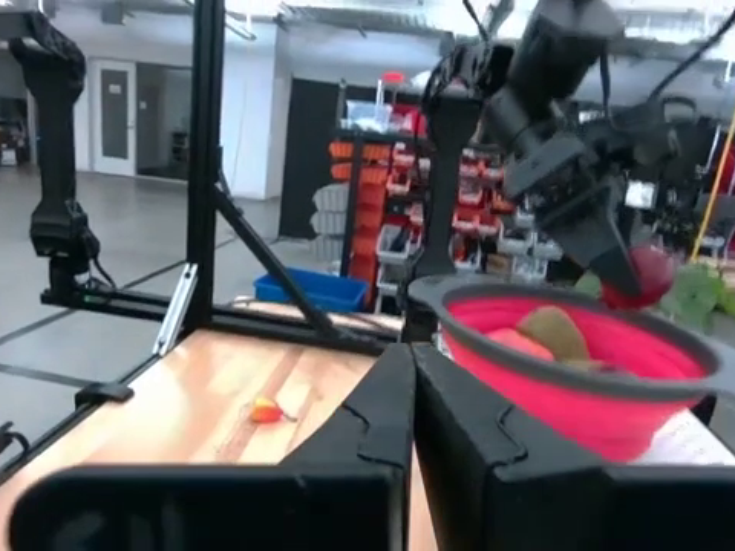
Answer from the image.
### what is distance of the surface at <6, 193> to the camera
17.1 ft

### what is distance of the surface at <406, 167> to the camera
9.2 ft

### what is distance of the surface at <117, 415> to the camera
1.8 ft

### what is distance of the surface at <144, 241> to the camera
13.7 ft

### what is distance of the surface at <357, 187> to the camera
9.7 ft

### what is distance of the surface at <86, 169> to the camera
18.3 ft

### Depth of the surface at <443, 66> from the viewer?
2.1 ft

